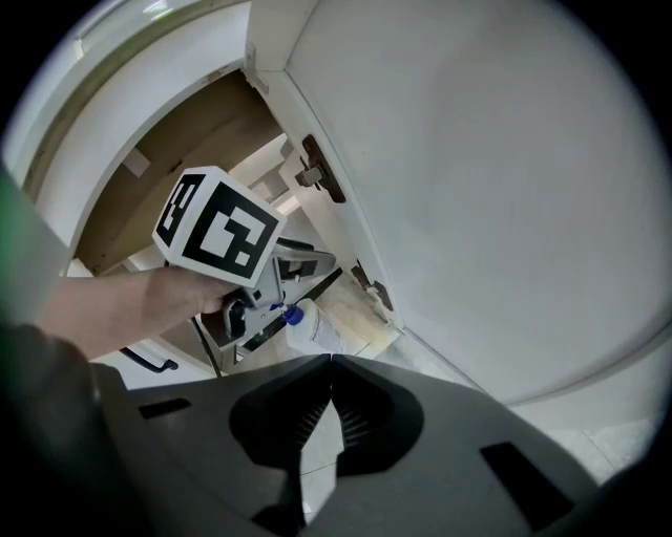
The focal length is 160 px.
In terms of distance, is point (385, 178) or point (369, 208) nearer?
point (385, 178)

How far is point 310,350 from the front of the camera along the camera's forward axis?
0.839ft

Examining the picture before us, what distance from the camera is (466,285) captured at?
0.08 meters

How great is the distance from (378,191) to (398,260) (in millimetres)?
66

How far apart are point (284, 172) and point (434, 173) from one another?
31.1 centimetres

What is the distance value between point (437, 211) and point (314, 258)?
5.72 inches

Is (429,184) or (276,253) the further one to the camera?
(276,253)

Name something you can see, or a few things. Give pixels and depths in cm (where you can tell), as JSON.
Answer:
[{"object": "white panel", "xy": [505, 209]}, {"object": "stained cabinet floor", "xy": [368, 321], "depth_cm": 36.4}]

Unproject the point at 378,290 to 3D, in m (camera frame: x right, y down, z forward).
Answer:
(0.065, 0.025, 0.225)

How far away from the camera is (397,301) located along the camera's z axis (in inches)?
8.13

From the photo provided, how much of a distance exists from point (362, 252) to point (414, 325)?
0.440 feet

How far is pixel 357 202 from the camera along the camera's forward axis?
124 mm

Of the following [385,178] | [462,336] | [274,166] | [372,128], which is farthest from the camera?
[274,166]

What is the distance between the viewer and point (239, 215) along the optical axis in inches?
3.64

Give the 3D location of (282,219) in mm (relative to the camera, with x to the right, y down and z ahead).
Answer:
(-40, -42, 118)

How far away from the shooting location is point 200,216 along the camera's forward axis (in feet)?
0.24

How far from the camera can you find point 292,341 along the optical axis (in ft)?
0.79

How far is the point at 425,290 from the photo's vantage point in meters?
0.13
